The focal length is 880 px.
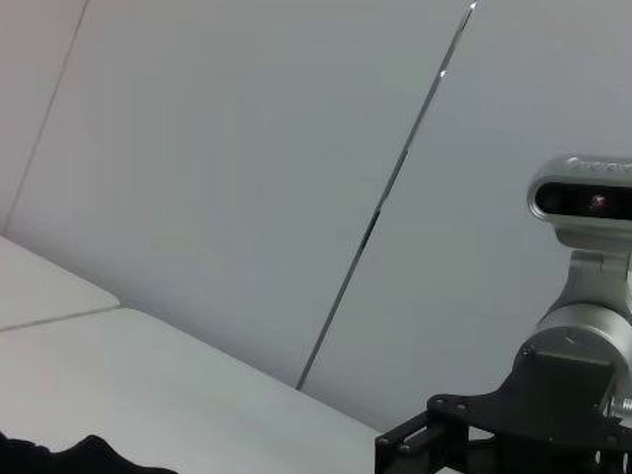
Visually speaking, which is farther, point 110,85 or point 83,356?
point 110,85

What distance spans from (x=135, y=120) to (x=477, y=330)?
1.346 ft

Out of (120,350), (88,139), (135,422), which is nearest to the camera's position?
(135,422)

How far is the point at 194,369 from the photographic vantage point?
2.655 feet

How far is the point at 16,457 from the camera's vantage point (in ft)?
1.67

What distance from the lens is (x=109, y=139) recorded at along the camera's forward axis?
36.62 inches

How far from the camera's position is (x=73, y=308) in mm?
831

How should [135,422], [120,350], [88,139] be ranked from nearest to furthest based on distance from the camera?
[135,422] → [120,350] → [88,139]

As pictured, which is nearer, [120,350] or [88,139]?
[120,350]

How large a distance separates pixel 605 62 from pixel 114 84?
1.574ft

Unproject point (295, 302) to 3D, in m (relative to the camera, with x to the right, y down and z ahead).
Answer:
(-0.021, 0.067, 0.898)

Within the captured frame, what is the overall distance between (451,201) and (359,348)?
17.4 cm

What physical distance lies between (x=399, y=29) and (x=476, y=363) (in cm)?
32.9

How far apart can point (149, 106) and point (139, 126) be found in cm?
2.4

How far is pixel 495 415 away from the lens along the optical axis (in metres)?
0.41

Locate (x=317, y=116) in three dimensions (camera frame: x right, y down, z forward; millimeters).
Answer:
(1, -119, 878)

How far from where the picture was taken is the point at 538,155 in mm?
830

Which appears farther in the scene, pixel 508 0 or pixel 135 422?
pixel 508 0

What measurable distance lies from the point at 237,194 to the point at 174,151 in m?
0.08

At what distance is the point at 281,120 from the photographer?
2.909ft

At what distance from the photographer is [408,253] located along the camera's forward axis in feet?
2.85

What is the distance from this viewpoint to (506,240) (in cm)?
84.4

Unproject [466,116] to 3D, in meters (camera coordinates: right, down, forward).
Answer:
(0.141, -0.113, 0.844)
